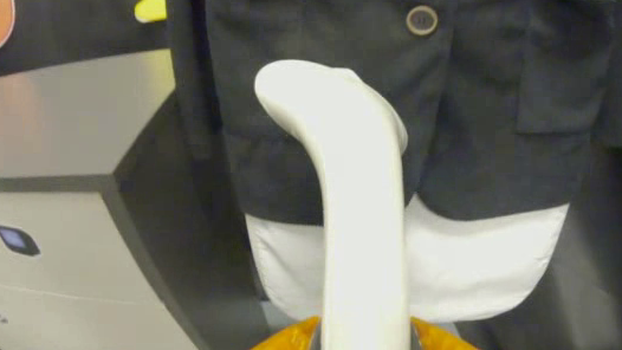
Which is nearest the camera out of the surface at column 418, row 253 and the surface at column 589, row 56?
the surface at column 589, row 56

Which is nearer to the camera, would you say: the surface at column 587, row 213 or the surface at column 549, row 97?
the surface at column 549, row 97

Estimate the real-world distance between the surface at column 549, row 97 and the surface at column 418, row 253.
about 20.7 centimetres

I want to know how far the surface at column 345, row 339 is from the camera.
about 10.7 centimetres

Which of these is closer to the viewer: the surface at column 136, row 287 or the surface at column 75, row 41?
the surface at column 136, row 287

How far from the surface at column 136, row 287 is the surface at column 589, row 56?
about 45.9 centimetres

